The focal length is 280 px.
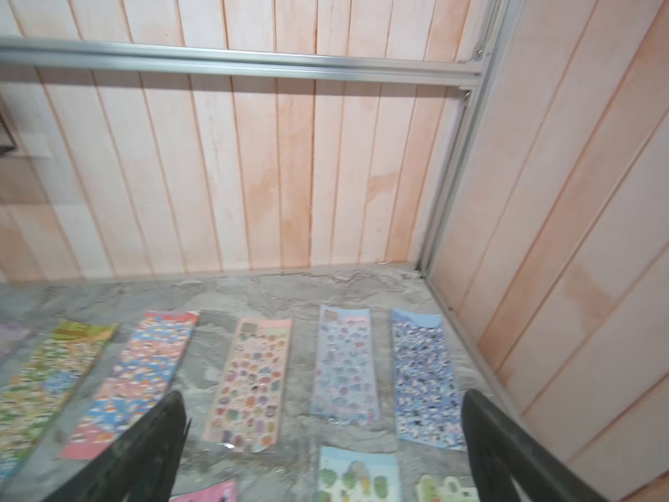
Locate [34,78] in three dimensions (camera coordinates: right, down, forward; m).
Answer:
(-0.469, -0.252, 0.417)

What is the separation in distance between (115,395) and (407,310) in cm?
49.8

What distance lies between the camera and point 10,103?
426 millimetres

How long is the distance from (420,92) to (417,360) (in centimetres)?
43.5

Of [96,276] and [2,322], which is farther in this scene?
[96,276]

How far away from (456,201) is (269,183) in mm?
393

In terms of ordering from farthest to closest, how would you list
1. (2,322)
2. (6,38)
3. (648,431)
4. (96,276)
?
(96,276), (2,322), (6,38), (648,431)

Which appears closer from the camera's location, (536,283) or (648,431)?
(648,431)

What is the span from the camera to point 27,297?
1.759ft

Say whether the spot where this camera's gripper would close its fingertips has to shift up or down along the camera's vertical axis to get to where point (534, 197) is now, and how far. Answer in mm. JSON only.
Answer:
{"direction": "up", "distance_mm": 125}

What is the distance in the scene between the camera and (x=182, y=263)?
61.3cm

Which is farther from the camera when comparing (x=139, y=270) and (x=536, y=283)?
(x=139, y=270)

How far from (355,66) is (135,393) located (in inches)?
22.42

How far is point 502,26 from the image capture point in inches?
17.63

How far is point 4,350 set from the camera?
44.2 centimetres

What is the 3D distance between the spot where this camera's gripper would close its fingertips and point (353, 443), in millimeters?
333

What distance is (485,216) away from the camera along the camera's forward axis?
0.529m

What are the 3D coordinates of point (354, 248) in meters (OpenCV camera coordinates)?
(0.044, -0.005, 0.650)

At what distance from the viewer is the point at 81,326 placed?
489 millimetres

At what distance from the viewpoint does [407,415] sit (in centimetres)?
40.2

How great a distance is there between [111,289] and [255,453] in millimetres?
449

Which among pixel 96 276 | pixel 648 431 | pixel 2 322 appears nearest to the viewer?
pixel 648 431

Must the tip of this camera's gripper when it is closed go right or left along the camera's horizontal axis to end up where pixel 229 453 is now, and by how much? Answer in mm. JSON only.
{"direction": "left", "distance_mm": 131}

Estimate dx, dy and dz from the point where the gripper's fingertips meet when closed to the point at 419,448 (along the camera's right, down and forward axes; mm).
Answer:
(113, 190, 276)

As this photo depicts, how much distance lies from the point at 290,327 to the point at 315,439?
184 millimetres

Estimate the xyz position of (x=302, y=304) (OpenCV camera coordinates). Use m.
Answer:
(-0.067, 0.100, 0.563)

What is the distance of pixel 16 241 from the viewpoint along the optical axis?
53.1 centimetres
